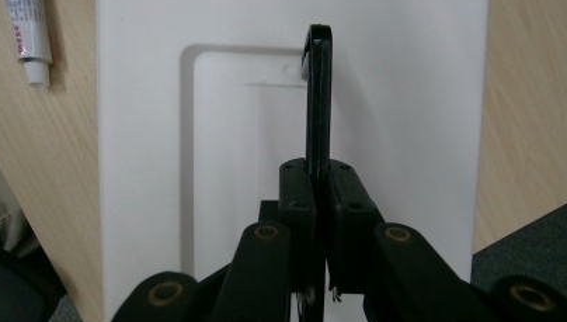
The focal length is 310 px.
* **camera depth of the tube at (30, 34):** 23.0 cm.
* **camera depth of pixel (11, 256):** 24.3 cm.
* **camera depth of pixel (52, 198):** 25.2 cm.
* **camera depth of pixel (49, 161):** 25.2 cm.
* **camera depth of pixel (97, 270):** 25.7 cm.
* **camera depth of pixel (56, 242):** 25.4 cm.
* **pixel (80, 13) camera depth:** 25.2 cm.
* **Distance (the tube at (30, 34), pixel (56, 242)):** 16.7 cm.
